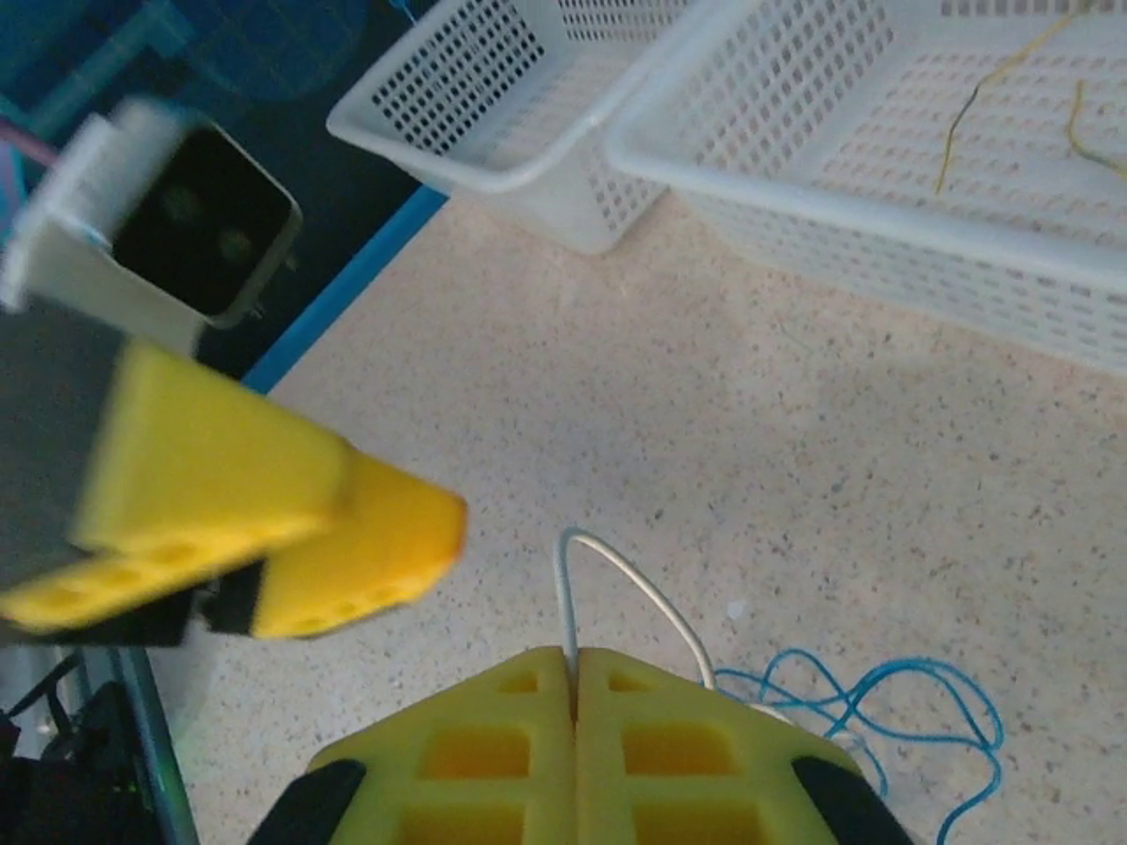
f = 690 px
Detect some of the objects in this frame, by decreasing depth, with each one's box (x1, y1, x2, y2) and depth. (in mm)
- white plastic basket: [328, 0, 692, 254]; 659 mm
- white plastic basket: [608, 0, 1127, 373]; 413 mm
- blue cable: [715, 648, 1005, 845]; 261 mm

